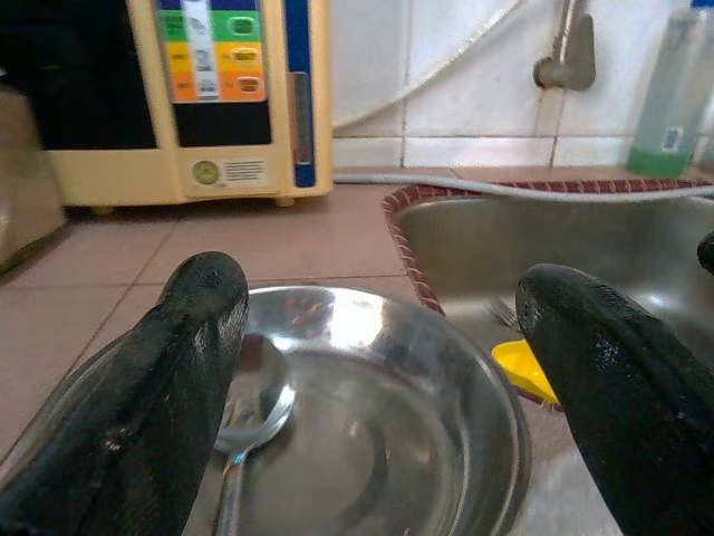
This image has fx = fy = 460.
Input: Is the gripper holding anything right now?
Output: No, the dark fingers are open and nothing is clearly held between them.
Input: Is it the case that the point at <10, 116> lies farther from the camera than the point at <586, 116>?
Output: No.
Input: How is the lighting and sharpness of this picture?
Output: The scene is lit well enough to see clearly, though the image is a little soft and there are bright reflections on the metal.
Input: Out of the point at <75, 115> and the spot at <252, 404>, which is closer in?
Output: spot at <252, 404>
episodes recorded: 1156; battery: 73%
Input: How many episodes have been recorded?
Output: 1156 episodes
Input: I want the depth gap: how far behind the point at <115, 79> is the point at <501, 300> (inches)? A rough figure will do. Just the number.
Output: 9
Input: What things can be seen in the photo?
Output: A metal bowl with a spoon in it, a sink with a fork and something yellow by its edge, a cream appliance with a colourful label, a hose, a tap and a bottle with green liquid.
Input: How far does the point at <242, 402> lie from the point of view of this shot (inches)? A rough figure will do. Just the number.
Output: 7
